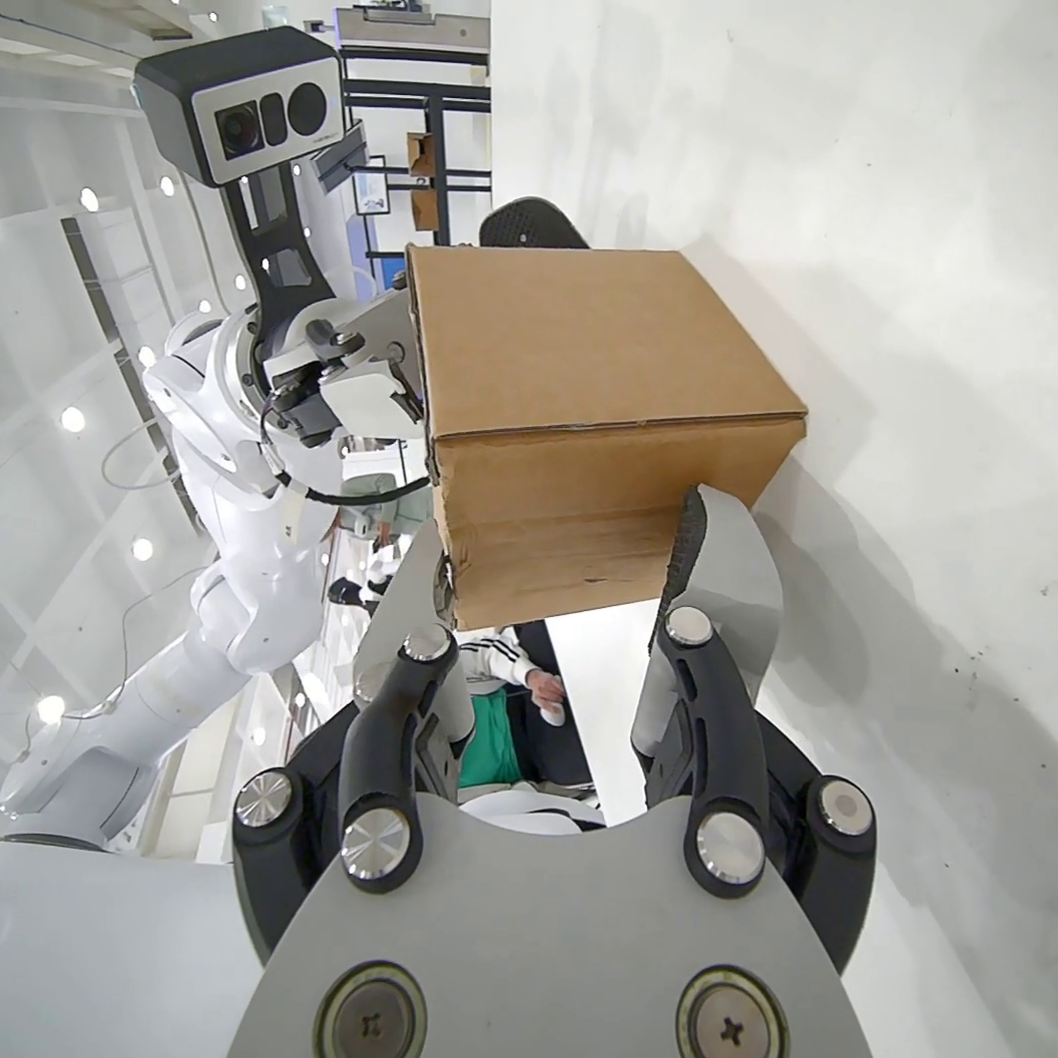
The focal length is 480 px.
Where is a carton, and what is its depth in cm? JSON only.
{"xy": [604, 352], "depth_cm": 10.2}
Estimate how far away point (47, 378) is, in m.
3.259
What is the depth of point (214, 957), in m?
0.329
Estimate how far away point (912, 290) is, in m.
0.074
